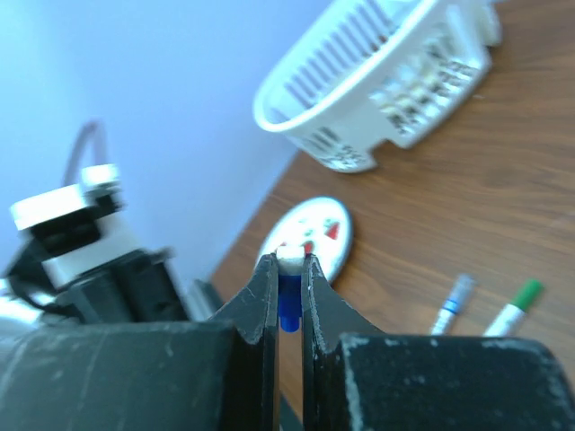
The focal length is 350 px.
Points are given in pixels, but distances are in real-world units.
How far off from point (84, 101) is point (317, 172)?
449mm

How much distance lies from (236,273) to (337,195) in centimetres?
26.8

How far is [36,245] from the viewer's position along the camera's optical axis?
0.760 ft

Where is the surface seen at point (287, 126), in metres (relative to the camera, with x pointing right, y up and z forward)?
(-0.011, 0.138, 0.515)

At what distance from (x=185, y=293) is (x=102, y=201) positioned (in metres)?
0.625

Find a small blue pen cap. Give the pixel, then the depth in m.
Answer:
[287,303], 0.133 m

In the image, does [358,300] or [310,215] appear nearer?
[358,300]

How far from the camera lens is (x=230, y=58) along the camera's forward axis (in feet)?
2.409

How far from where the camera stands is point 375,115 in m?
0.486

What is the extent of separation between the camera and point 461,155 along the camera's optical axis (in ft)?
1.518

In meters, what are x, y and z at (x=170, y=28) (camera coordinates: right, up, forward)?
(-0.238, 0.369, 0.670)

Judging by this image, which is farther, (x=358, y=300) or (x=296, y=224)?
(x=296, y=224)

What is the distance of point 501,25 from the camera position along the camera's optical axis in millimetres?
544

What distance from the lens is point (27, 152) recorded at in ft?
2.010

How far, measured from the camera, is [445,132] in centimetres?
50.7

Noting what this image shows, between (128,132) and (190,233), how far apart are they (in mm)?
244

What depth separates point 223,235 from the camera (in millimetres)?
822

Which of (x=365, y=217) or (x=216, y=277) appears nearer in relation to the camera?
(x=365, y=217)
